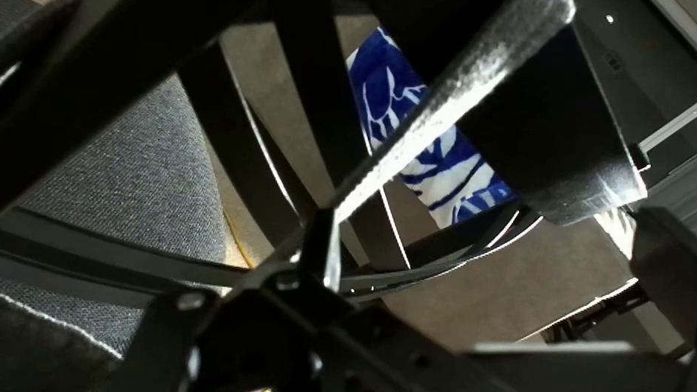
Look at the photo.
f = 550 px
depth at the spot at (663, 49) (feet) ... 12.6
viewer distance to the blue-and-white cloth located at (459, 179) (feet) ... 4.5
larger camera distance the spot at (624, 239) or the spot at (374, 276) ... spot at (624, 239)
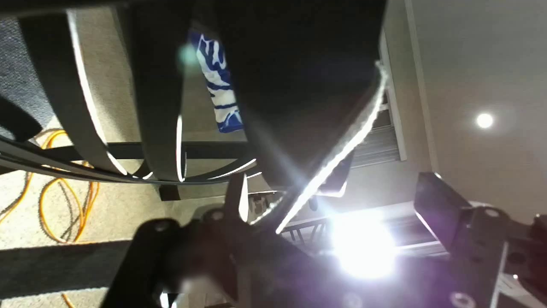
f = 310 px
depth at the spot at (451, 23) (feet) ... 10.3
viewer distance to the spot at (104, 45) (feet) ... 4.6
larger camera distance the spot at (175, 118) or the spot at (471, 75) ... spot at (471, 75)
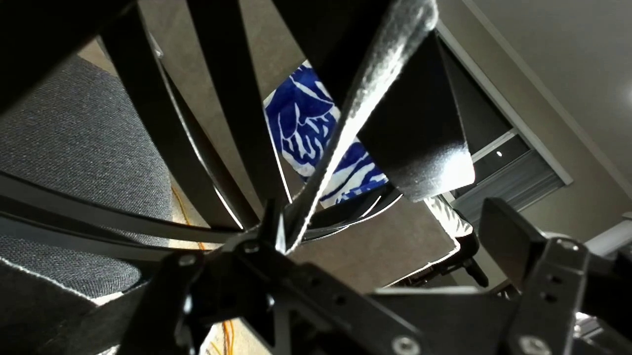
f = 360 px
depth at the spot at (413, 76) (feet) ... 0.5
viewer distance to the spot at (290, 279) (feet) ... 0.3
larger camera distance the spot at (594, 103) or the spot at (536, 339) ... spot at (594, 103)
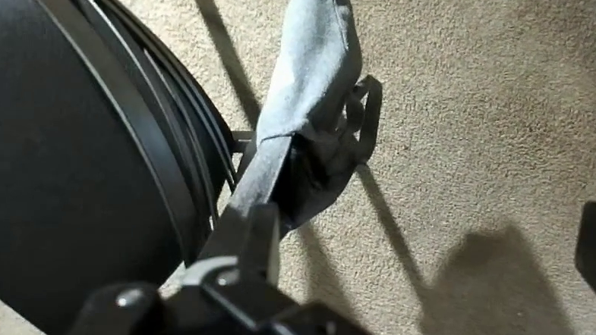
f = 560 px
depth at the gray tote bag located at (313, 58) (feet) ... 2.1
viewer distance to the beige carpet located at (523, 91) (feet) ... 3.8
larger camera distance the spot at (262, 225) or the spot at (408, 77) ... spot at (408, 77)
